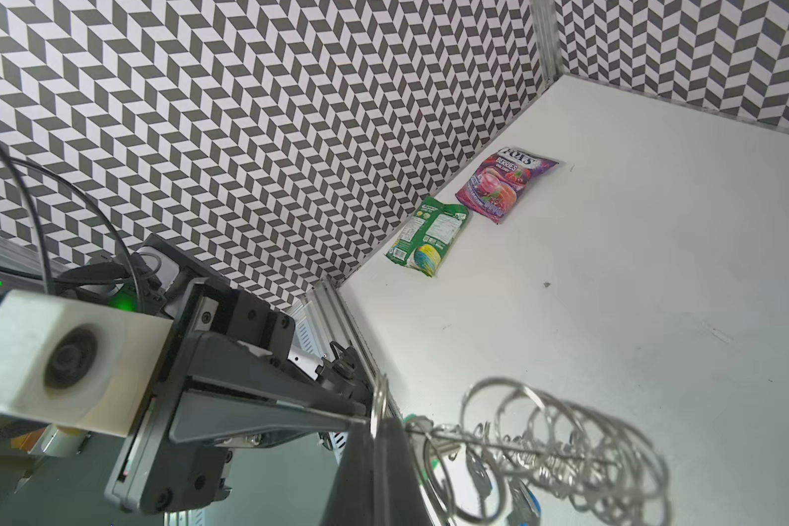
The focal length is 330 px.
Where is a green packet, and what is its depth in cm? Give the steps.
Position in the image: (427, 235)
Endpoints: (408, 266), (445, 203)
Span in the image = √((445 - 408)² + (266 - 203)²) = 73 px
Actual span ≈ 15.1 cm
Distance from the camera = focal length · actual span / span in the image = 330 · 15.1 / 73 = 68.3 cm
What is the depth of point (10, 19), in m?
0.39
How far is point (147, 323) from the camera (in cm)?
15.8
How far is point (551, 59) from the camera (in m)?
0.72
